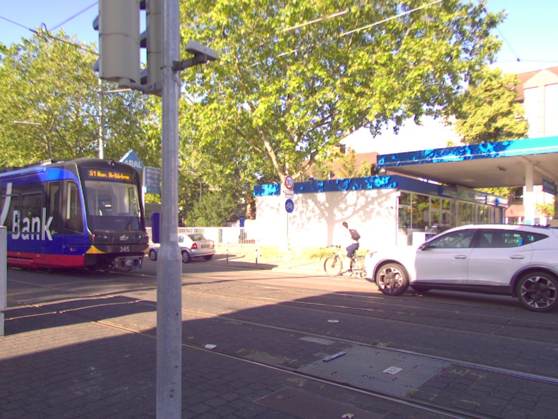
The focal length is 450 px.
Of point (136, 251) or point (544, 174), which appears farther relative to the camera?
point (544, 174)

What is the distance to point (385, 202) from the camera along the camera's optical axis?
2450 centimetres

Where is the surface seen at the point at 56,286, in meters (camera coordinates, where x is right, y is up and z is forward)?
(-5.41, -1.81, 10.54)

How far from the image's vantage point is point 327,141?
20.2 meters

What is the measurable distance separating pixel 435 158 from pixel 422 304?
1575cm

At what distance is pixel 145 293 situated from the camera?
9254 mm

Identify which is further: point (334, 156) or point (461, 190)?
point (461, 190)

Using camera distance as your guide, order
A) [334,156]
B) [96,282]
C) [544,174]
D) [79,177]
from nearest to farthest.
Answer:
[96,282] < [79,177] < [334,156] < [544,174]

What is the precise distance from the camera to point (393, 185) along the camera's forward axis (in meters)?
24.2

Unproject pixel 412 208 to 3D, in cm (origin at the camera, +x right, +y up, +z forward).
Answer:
(737, 3, 2588)

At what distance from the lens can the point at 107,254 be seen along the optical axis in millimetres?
11463

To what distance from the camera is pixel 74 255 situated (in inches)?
469

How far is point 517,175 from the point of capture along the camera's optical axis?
2921 centimetres

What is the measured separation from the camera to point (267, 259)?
2221 centimetres

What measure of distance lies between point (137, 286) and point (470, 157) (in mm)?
17107

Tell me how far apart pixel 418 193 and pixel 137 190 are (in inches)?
705

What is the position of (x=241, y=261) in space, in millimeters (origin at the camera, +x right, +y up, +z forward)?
(-1803, -2444, 21538)

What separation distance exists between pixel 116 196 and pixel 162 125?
42.0 ft

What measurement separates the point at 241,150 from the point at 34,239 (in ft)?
46.9

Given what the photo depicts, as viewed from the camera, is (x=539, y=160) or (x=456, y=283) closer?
(x=456, y=283)

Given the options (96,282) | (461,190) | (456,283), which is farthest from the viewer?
(461,190)

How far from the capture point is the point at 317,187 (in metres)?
27.0

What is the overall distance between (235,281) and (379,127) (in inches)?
516
